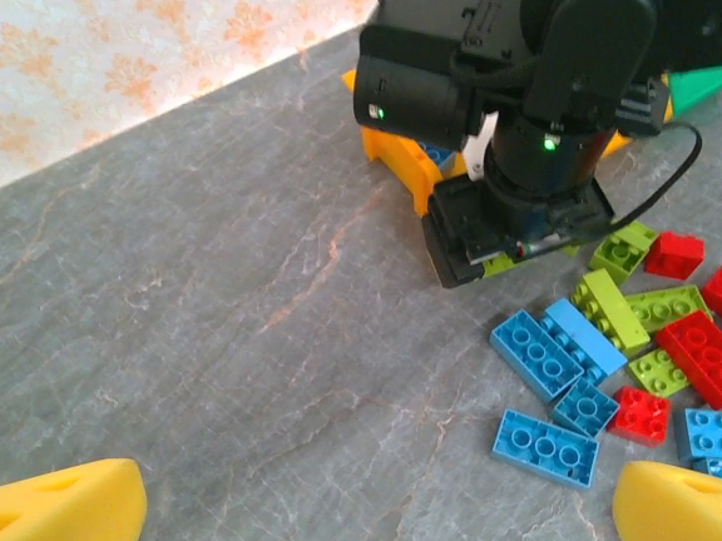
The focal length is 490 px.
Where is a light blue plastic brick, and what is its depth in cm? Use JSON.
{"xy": [537, 358], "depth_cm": 36.9}
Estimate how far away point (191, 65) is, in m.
0.561
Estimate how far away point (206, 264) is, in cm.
45.4
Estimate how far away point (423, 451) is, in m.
0.357
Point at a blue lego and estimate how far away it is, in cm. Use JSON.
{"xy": [707, 433], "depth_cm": 32.6}
